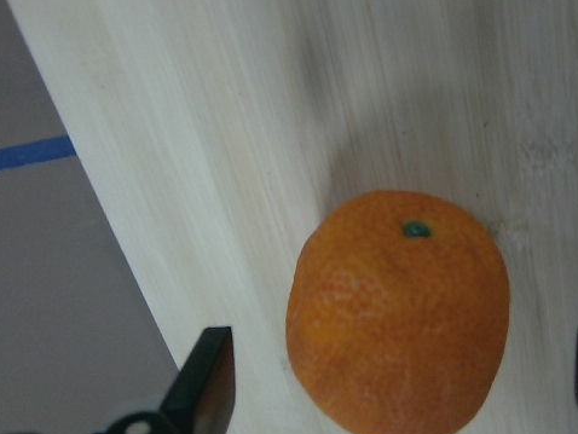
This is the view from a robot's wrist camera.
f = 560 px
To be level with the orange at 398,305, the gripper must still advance 1 cm.
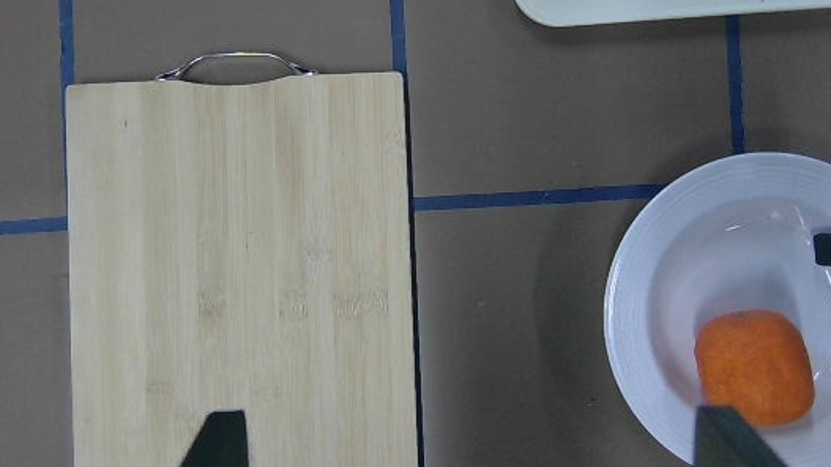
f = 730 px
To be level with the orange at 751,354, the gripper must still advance 30 cm.
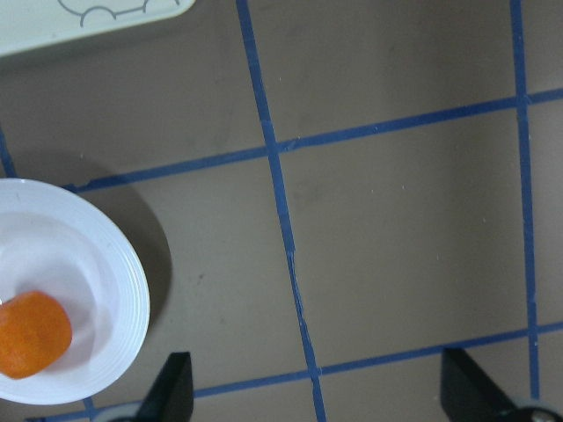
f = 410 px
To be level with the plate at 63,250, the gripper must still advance 24 cm.
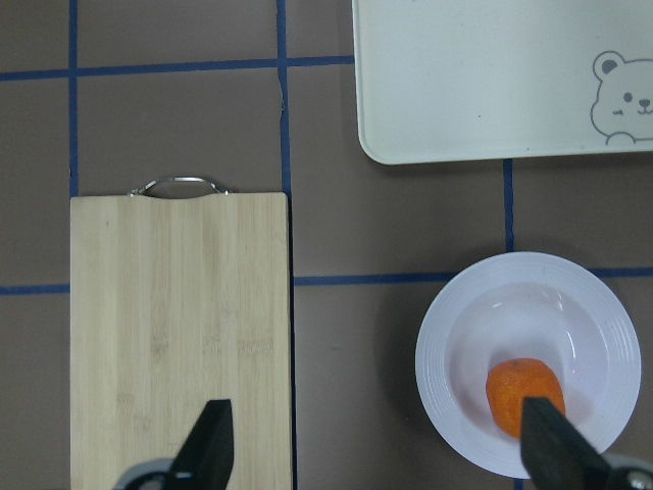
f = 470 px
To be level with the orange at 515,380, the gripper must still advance 29 cm.
